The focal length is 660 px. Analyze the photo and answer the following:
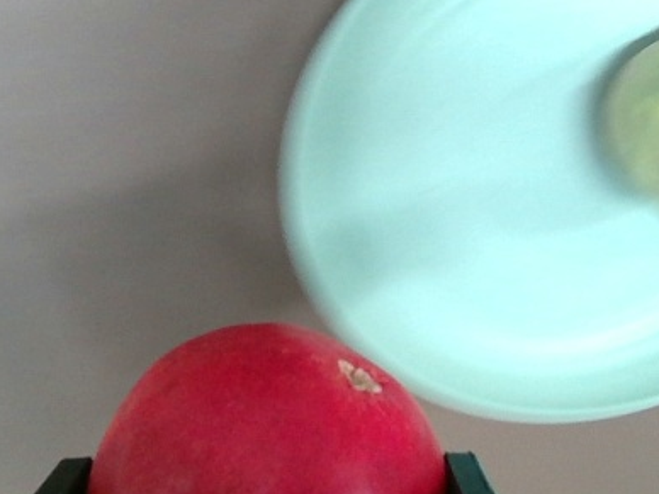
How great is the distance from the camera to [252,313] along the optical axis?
32.6 cm

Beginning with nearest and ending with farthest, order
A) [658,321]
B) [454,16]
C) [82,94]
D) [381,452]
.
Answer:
1. [381,452]
2. [454,16]
3. [82,94]
4. [658,321]

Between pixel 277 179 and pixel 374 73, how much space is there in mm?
65

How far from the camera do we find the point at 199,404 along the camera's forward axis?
0.125 metres

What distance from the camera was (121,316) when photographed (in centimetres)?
33.2

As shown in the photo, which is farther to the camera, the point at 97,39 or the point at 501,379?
the point at 501,379

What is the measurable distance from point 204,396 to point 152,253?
200 millimetres

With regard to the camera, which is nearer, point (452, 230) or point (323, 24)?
point (323, 24)

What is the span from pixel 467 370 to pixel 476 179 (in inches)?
3.57

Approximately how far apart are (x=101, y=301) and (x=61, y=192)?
5.9 centimetres

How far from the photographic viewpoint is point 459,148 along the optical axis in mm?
278

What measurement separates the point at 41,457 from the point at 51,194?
169 millimetres

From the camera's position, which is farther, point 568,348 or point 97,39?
point 568,348

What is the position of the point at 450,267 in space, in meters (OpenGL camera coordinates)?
(0.055, -0.009, -0.302)

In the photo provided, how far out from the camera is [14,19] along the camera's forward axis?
269 mm

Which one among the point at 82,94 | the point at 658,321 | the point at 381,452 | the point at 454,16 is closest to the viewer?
the point at 381,452

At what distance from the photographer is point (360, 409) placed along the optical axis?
12.8cm

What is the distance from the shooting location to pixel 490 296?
306mm

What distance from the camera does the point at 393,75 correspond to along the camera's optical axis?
0.262 meters

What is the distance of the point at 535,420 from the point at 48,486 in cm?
23.3

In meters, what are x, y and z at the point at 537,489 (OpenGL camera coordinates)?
(0.114, -0.133, -0.365)

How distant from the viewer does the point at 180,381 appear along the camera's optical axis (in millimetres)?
132

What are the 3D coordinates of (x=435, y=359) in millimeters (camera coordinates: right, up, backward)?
(49, -52, -307)
